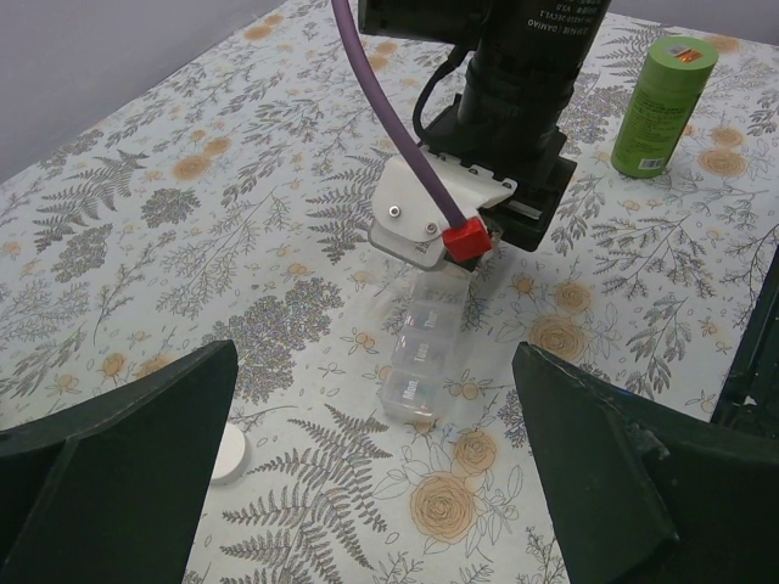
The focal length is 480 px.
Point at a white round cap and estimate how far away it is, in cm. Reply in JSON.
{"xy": [228, 467], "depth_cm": 31.4}
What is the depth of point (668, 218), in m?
0.408
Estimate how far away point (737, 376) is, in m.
0.323
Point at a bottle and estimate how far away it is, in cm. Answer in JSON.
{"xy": [679, 63], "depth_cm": 35.9}
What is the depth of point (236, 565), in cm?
28.6
